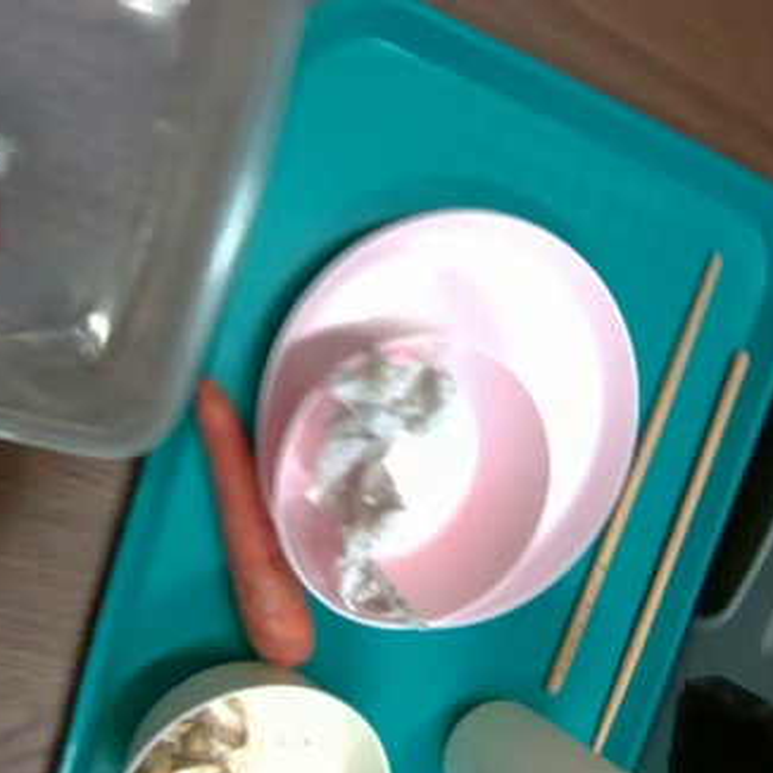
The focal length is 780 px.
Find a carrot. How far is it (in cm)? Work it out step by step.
Pixel: (269, 593)
Edges: (210, 382), (291, 666)
Span in pixels = √((291 - 210)² + (666 - 382)²) = 295 px
Real span ≈ 12.5 cm
Distance from the camera = focal length · real span / span in pixels = 780 · 12.5 / 295 = 33.1 cm
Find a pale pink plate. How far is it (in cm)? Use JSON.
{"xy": [472, 277], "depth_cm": 34.3}
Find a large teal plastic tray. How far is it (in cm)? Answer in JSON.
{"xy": [438, 122], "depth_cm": 33.3}
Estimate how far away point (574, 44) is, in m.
0.350
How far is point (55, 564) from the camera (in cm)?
32.0
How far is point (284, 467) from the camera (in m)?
0.289
